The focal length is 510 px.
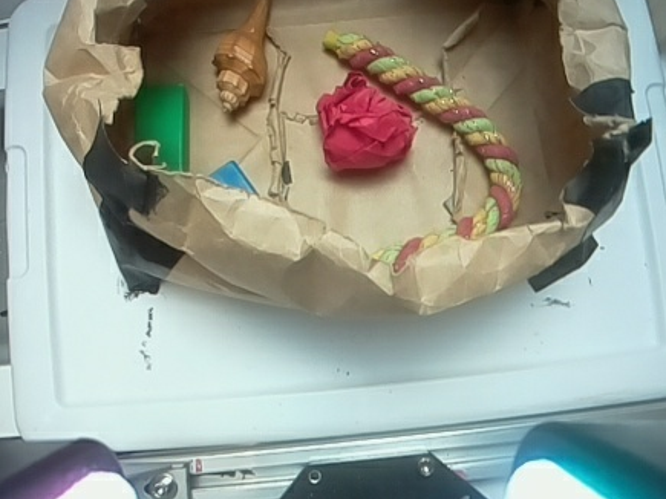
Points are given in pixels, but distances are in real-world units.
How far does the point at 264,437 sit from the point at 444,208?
17.1 centimetres

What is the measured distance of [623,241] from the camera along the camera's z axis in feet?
0.998

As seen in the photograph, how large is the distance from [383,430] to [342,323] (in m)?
0.065

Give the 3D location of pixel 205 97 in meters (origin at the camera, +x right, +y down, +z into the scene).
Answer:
(-0.080, -0.096, 0.320)

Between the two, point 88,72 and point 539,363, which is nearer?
point 88,72

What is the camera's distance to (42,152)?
0.307m

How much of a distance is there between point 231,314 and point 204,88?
14.4 cm

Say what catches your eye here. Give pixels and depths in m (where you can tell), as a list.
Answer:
- rope [455,115]
- white lid [345,360]: 0.289 m

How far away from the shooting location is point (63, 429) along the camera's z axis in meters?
0.277

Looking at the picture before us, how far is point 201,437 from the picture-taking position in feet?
0.913

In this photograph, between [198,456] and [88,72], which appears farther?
[198,456]

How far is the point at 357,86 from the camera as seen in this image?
0.994 feet

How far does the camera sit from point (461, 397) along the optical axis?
28.5 centimetres

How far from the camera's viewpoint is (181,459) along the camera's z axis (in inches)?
10.84

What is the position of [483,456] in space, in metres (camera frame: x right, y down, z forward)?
(0.086, 0.117, 0.280)

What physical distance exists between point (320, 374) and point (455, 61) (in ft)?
0.684

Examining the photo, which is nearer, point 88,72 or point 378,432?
point 88,72

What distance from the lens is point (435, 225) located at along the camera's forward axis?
307 millimetres
